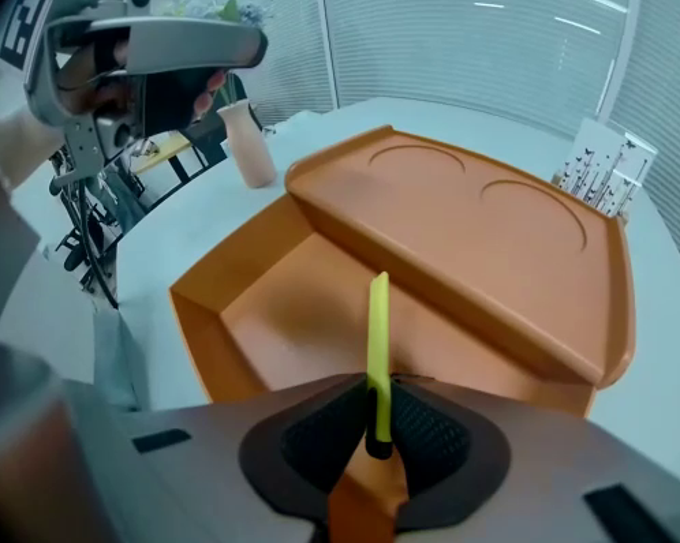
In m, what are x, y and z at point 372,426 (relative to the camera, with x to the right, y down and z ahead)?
(0.014, 0.083, 0.094)

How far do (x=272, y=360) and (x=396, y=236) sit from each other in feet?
0.415

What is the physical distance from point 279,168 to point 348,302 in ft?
1.069

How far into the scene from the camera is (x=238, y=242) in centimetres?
16.6

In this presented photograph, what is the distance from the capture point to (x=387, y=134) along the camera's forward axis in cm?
19.9

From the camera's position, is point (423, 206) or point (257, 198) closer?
point (423, 206)

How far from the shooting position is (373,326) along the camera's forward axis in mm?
118

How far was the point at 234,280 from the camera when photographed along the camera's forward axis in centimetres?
18.1

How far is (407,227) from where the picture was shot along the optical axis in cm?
11.8

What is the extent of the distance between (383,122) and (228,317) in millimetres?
553

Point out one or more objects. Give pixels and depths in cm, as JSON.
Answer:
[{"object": "utility knife", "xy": [377, 336], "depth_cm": 11.5}, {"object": "orange box", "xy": [486, 247], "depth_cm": 9.6}]

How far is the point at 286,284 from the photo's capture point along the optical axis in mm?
188

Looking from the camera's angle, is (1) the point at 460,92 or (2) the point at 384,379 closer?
(2) the point at 384,379

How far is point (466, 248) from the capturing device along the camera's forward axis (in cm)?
9.9

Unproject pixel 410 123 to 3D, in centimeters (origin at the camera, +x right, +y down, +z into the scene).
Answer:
(16.4, -37.7, 43.2)

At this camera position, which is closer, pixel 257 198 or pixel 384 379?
pixel 384 379

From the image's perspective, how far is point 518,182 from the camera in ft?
0.398

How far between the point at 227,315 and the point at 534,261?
23.9 cm
